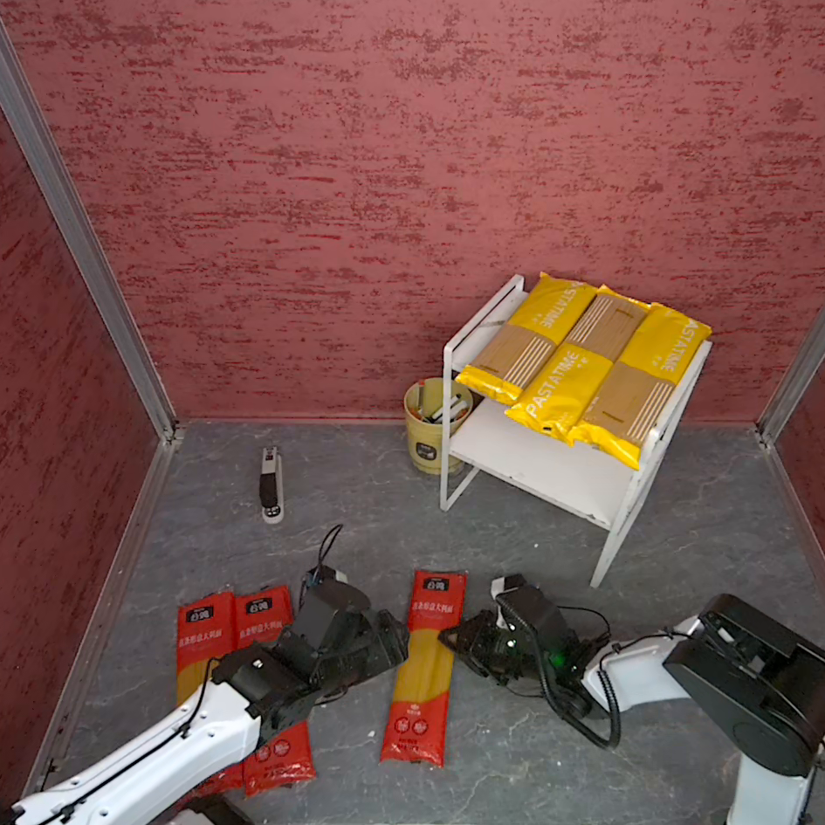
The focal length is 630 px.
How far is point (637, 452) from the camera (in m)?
0.719
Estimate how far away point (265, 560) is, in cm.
104.0
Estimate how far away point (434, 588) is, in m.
0.967
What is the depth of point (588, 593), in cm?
100.8
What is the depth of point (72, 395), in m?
0.958
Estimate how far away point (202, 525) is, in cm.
108.3
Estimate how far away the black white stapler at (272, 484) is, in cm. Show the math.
Edges: (272, 444), (272, 525)
Physical size ~ 14.9 cm
Size in the image = 525 - 444 = 81 px
Depth = focal length * physical size / size in the image = 630 * 14.9 / 81 = 115.9 cm
